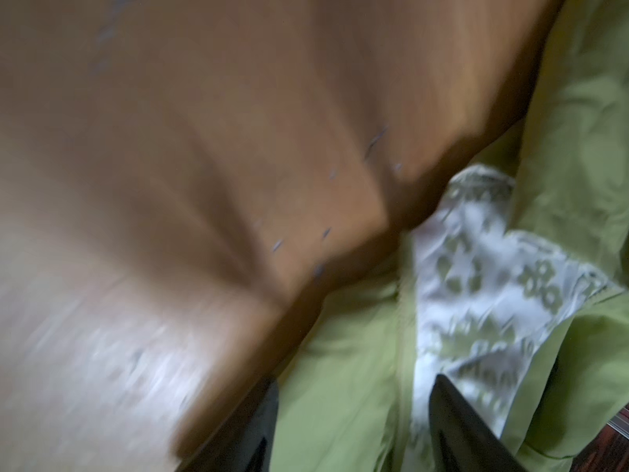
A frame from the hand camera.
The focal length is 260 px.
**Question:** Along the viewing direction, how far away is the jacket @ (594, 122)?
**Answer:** Approx. 10.9 centimeters

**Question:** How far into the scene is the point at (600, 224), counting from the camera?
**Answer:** Approx. 11.1 centimeters

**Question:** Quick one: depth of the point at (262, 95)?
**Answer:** Approx. 9.3 centimeters

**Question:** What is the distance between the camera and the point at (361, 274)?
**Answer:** Approx. 14.0 centimeters

